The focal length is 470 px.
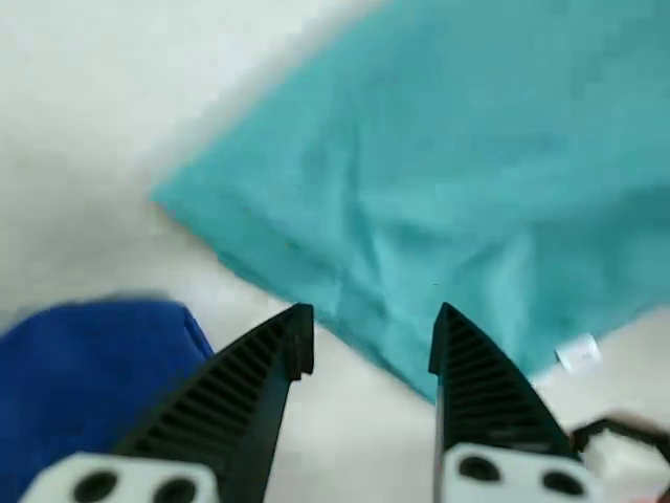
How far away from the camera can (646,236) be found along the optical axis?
162mm

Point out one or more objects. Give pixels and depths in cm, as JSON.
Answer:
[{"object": "small white tag", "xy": [578, 355], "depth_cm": 19.6}, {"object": "teal shirt", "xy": [471, 189], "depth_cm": 14.1}]

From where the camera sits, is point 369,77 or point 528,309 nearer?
point 369,77

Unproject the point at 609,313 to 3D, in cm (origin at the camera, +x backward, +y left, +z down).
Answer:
(-17.8, -10.4, 2.4)

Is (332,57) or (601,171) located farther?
(601,171)

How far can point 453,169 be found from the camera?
13.7cm

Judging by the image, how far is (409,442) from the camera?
223 mm

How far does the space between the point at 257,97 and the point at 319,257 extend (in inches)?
2.07

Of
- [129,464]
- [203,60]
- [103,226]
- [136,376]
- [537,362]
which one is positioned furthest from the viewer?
[537,362]

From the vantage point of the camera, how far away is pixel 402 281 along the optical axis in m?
0.16

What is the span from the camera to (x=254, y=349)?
4.42 inches

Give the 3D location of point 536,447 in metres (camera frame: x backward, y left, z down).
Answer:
(-0.079, -0.034, 0.033)

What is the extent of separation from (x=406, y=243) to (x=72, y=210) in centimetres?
9.7

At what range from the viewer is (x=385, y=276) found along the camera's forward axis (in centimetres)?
15.7

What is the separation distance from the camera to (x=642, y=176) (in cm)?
15.0

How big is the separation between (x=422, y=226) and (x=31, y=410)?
135 mm

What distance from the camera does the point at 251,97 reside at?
0.12 m

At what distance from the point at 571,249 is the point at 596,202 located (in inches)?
0.73
